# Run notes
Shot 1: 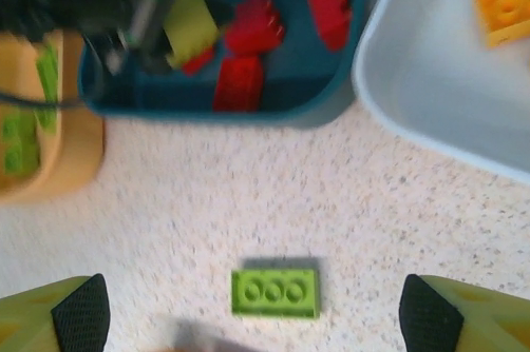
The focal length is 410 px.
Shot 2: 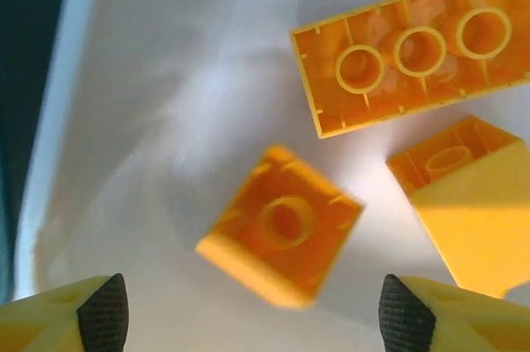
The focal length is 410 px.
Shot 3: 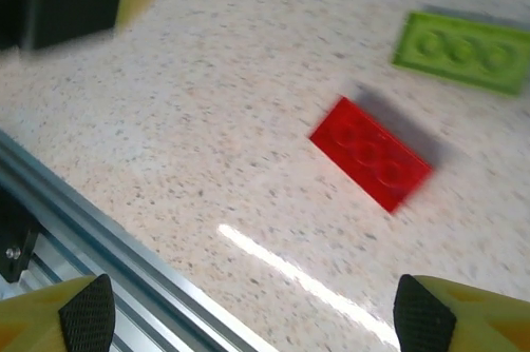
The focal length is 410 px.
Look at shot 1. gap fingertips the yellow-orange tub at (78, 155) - 32.1 centimeters.
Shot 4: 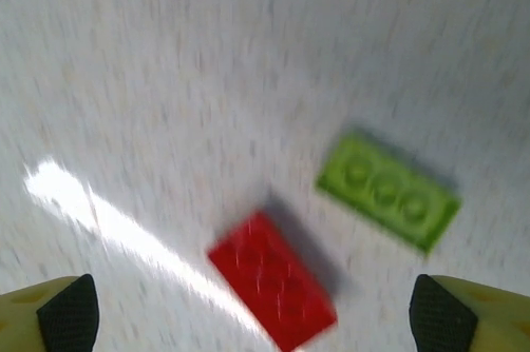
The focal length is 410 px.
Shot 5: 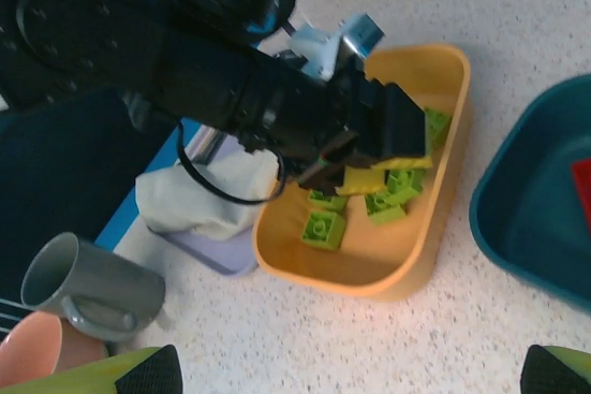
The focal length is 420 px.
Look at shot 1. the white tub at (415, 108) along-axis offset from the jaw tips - 19.6 centimeters.
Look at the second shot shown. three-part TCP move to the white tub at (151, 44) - Left: 3.4 centimeters, up: 4.0 centimeters, forward: 7.3 centimeters.
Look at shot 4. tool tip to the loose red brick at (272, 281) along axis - 7.7 centimeters.
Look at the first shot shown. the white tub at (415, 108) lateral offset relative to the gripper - Right: 11.3 centimeters.
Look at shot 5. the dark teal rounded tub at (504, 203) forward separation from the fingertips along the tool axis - 22.9 centimeters.
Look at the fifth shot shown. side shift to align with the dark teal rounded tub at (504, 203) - Right: 12.2 centimeters.
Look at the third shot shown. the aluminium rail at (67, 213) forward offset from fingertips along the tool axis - 24.5 centimeters.
